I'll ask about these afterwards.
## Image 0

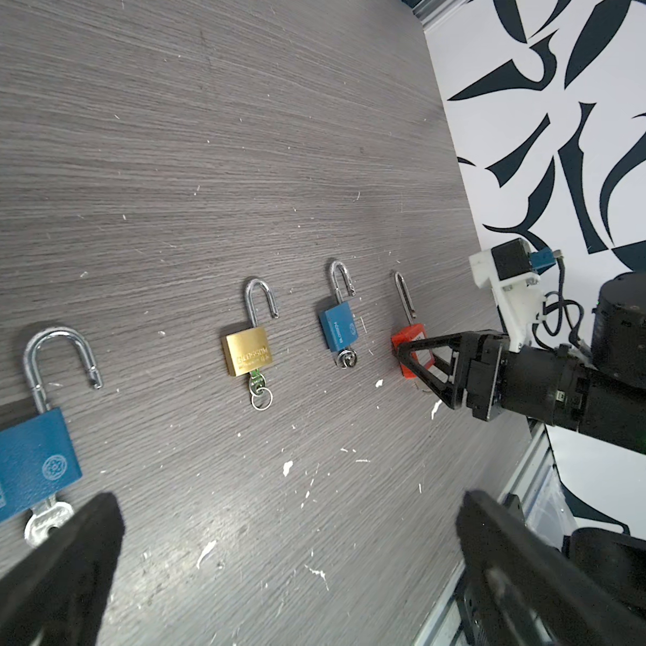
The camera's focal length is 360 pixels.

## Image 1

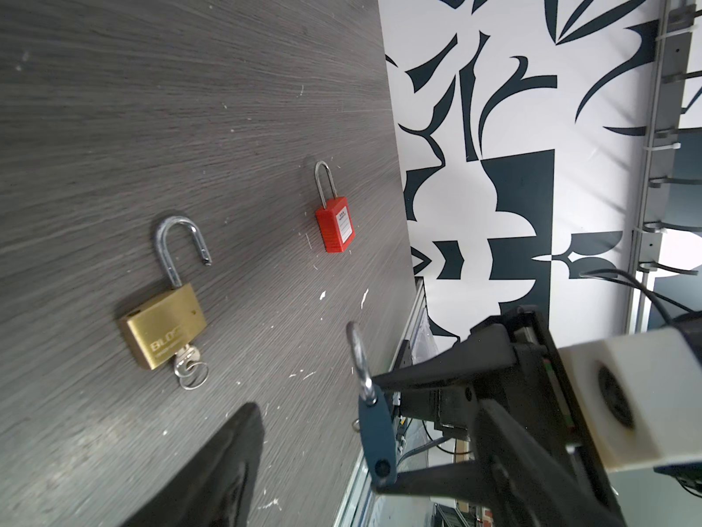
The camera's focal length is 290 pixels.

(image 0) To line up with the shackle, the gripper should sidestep left.
